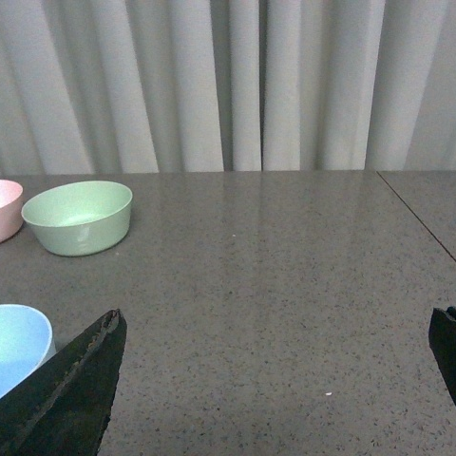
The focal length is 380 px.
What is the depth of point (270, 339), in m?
0.303
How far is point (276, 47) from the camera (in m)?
0.538
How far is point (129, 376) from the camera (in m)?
0.272
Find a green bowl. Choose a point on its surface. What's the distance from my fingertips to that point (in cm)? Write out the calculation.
Where the fingertips would meet: pixel (266, 317), depth: about 10.0 cm
Green bowl: pixel (98, 225), depth: about 39.0 cm
Forward = object depth - fingertip depth = 39.0 - 10.0 = 29.0 cm
Right of the fingertips: about -15.1 cm
Down from the fingertips: about -3.0 cm
Distance = sqrt(forward^2 + right^2 + down^2) = sqrt(29.0^2 + (-15.1)^2 + (-3.0)^2) = 32.8 cm
